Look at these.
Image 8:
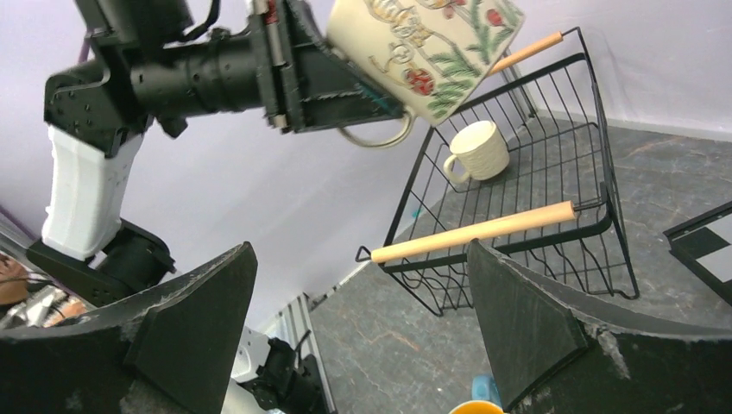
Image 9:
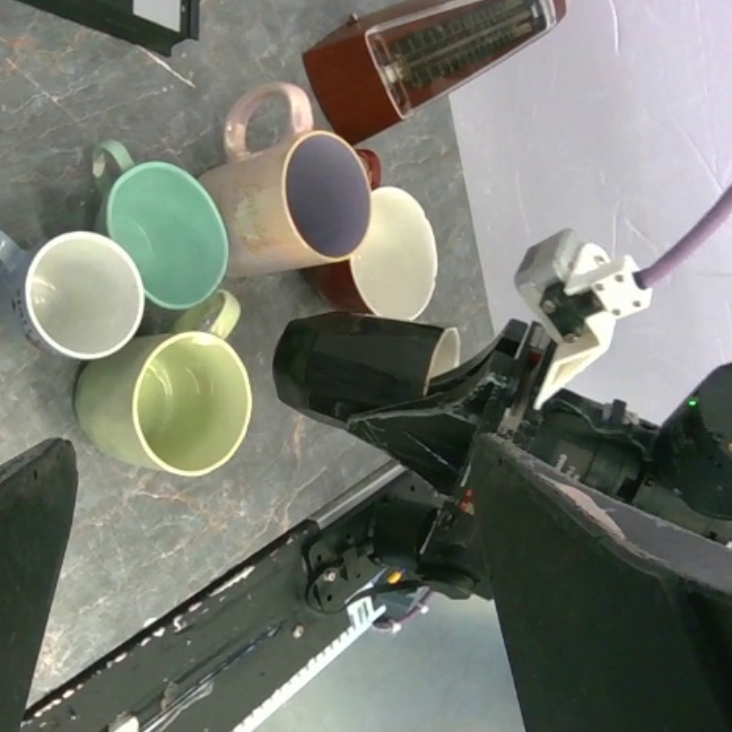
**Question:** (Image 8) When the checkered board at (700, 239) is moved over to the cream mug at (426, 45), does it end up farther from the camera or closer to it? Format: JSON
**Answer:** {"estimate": "closer"}

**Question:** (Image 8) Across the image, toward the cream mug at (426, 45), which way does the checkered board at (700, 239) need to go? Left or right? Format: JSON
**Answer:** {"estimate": "left"}

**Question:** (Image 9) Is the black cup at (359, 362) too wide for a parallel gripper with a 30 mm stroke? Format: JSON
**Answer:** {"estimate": true}

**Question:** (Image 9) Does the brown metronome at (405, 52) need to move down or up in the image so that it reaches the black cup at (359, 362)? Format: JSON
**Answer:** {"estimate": "down"}

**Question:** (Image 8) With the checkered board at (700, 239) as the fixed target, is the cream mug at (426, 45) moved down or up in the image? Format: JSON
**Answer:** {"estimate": "down"}

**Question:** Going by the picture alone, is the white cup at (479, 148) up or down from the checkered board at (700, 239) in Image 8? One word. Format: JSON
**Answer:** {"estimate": "up"}

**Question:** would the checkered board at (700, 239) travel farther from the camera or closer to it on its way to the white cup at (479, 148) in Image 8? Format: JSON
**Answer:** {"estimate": "farther"}

